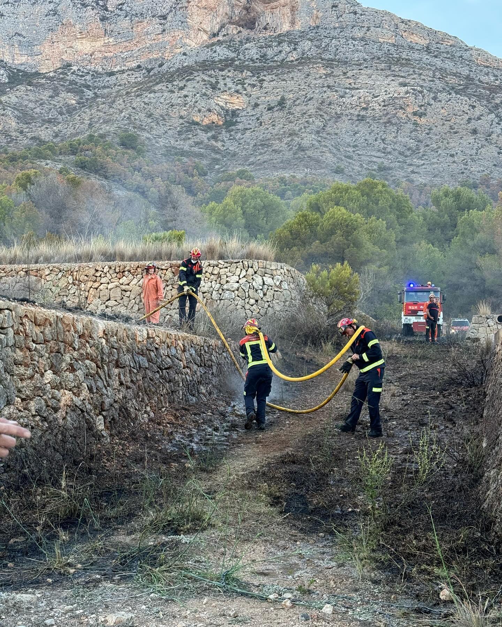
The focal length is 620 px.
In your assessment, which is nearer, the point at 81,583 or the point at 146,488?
the point at 81,583

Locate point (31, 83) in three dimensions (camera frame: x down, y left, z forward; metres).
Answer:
(-25.20, 24.05, 68.31)

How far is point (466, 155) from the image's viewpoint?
56500 millimetres

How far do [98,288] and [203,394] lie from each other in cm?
984

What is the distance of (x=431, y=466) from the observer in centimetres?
646

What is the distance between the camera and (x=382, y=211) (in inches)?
1398

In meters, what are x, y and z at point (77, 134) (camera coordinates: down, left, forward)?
(-16.62, 16.10, 58.00)

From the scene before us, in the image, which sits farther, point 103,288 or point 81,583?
point 103,288

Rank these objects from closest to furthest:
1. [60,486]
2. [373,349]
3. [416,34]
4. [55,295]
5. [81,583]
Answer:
1. [81,583]
2. [60,486]
3. [373,349]
4. [55,295]
5. [416,34]

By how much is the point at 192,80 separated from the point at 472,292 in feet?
148

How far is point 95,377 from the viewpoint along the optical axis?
745cm

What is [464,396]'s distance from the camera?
10.0 metres

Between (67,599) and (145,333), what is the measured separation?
18.3 ft

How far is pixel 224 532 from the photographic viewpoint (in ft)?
16.8

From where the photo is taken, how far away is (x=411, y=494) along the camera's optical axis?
227 inches

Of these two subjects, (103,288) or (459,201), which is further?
(459,201)

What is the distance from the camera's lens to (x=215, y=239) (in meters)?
21.2

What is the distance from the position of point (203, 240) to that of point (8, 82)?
58170 mm

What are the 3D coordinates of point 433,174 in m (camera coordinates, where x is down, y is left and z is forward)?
(-12.23, -16.06, 54.75)

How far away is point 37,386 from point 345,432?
4.47m

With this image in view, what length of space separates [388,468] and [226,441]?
128 inches

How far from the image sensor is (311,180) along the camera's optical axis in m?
51.8

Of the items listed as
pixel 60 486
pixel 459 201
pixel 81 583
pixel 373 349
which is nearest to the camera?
pixel 81 583
